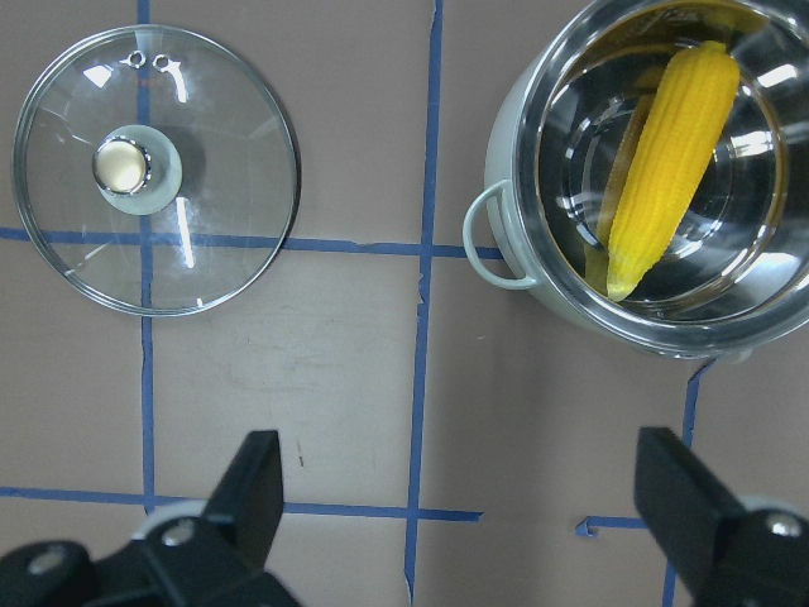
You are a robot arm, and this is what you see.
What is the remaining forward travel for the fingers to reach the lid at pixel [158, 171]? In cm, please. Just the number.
30.9
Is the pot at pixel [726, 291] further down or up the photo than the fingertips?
up
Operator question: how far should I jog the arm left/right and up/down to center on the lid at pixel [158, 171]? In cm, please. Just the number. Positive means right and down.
[-21.4, -7.5]
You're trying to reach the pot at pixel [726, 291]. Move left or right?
right
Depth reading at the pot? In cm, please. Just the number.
43.2
